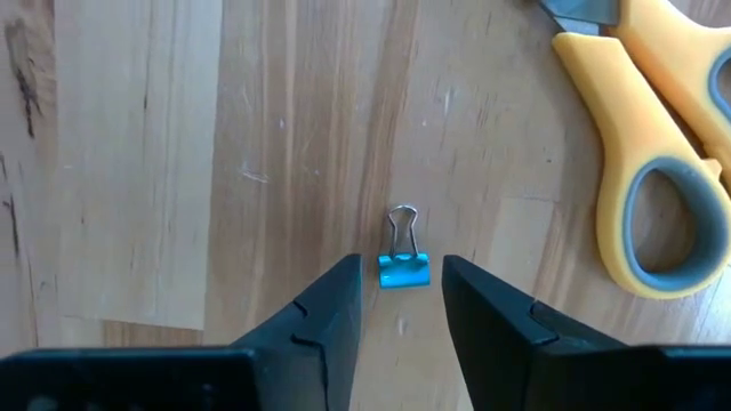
Between point (414, 42) and the small blue binder clip located at (402, 265), the distance is 6.4 cm.
The small blue binder clip located at (402, 265) appears at a camera distance of 11.0 cm.
From the lens, point (215, 235) is about 11.1 cm away.
